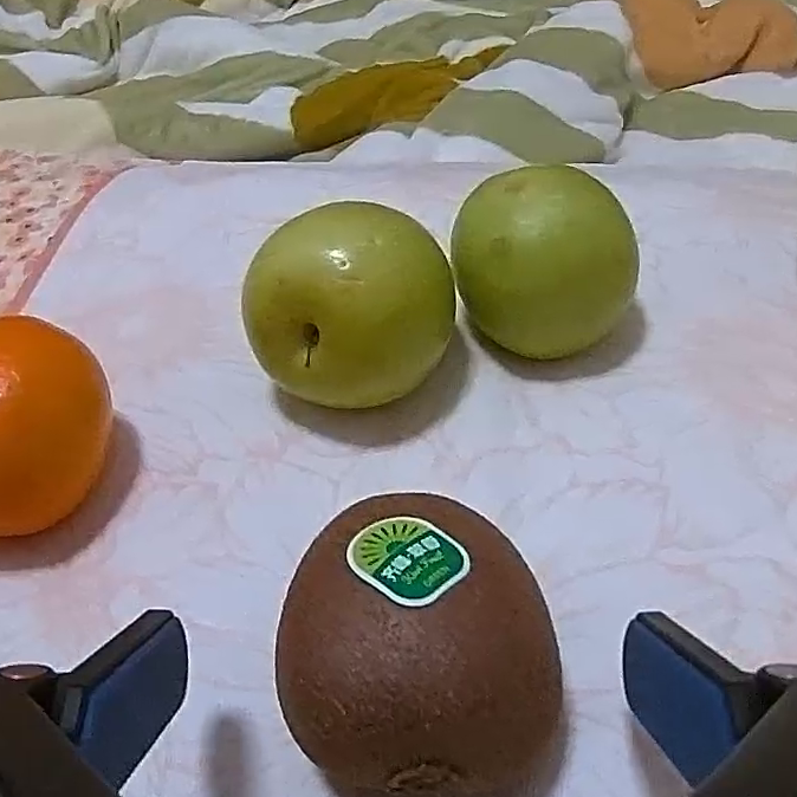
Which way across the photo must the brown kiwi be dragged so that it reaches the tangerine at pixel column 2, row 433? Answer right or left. left
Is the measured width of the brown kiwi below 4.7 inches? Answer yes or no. yes
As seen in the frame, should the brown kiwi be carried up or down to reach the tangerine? up
